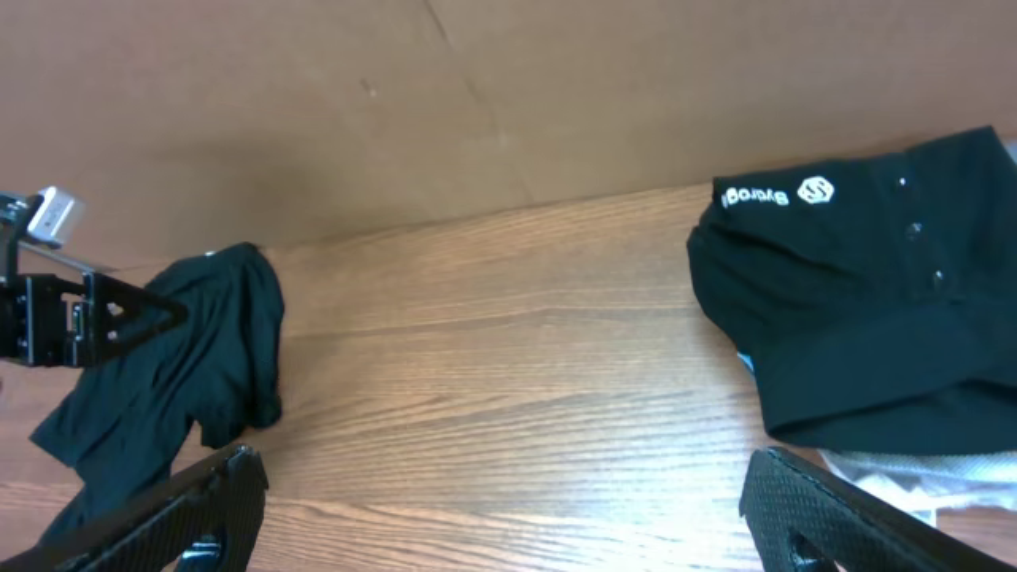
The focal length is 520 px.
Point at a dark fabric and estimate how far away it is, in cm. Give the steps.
Location: (199, 375)
Opposite edges: (36, 444), (281, 312)
Span in the image = sqrt((281 - 36)^2 + (444 - 312)^2) = 278 px
True span: about 41.3 cm
Depth = focal length * true span / span in the image = 520 * 41.3 / 278 = 77.3 cm
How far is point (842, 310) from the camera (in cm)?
36.2
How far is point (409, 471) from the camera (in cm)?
56.0
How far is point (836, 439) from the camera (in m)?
0.343
